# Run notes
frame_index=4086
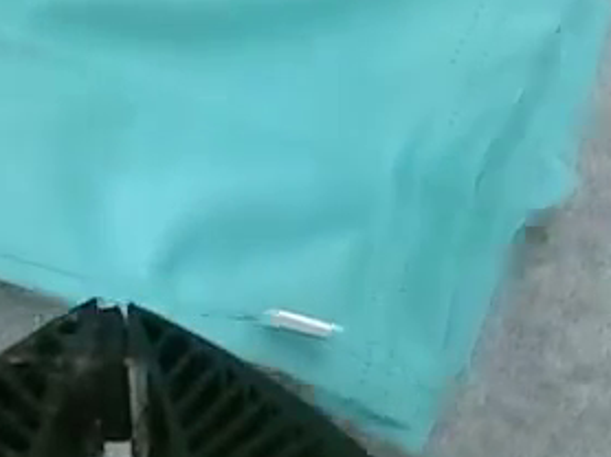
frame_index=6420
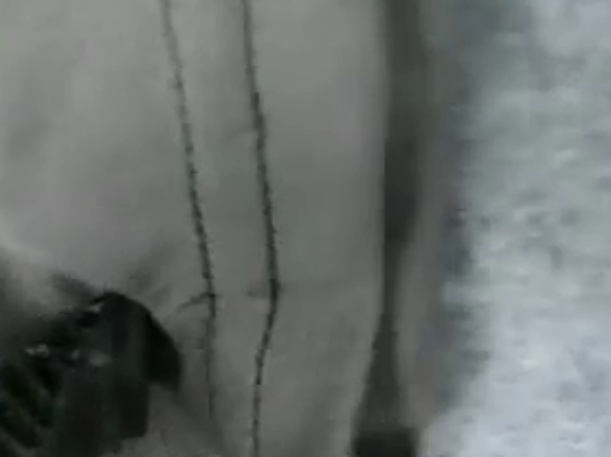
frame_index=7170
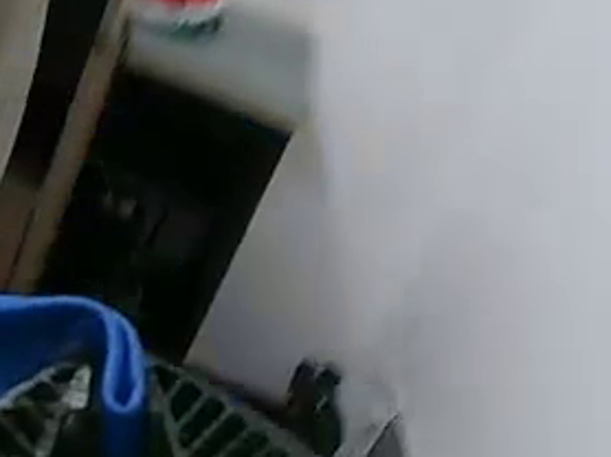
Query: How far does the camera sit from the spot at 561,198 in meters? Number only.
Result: 1.182
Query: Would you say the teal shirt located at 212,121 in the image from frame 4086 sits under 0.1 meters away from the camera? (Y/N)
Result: N
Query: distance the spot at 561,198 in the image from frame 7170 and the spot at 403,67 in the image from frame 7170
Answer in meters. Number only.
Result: 0.318
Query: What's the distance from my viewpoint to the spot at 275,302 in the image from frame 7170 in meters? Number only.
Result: 1.563
